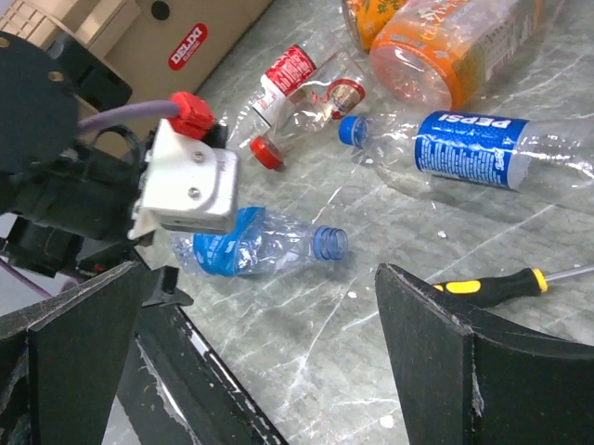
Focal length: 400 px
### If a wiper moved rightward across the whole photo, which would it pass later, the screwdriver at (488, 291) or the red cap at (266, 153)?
the screwdriver

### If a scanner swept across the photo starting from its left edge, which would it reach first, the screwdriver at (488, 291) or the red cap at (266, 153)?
the red cap

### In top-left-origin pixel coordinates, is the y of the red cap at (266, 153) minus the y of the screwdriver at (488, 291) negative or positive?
negative

